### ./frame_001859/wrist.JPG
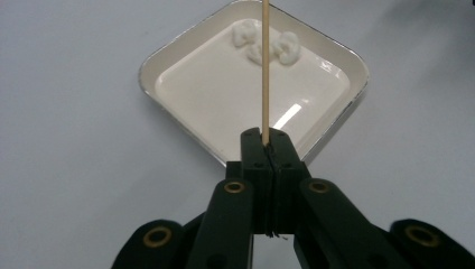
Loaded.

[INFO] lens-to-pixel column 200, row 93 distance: 20.8 cm.
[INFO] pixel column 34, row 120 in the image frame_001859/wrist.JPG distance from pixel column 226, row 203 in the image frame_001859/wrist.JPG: 21.1 cm.
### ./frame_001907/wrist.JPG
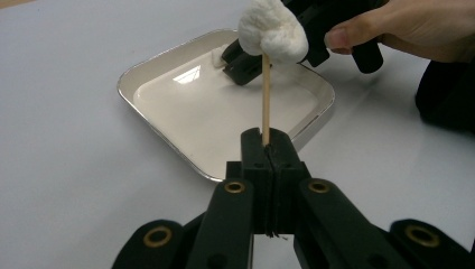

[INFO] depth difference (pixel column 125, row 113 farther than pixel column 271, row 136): 10.7 cm.
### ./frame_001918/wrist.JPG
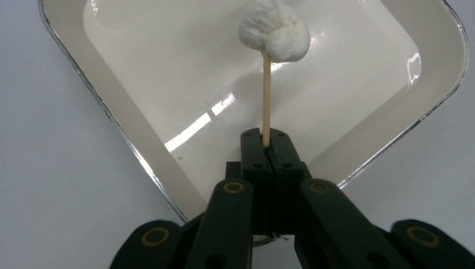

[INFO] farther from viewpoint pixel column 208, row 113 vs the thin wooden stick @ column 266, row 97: Pixel column 208, row 113.
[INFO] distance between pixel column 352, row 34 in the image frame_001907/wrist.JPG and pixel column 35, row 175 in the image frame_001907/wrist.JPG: 24.5 cm.
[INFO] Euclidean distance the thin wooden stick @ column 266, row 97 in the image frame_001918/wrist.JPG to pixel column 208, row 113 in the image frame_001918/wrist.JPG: 3.5 cm.
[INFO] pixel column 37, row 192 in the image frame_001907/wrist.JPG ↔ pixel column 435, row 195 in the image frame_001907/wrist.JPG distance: 28.2 cm.
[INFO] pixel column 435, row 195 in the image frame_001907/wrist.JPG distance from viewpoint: 18.0 cm.
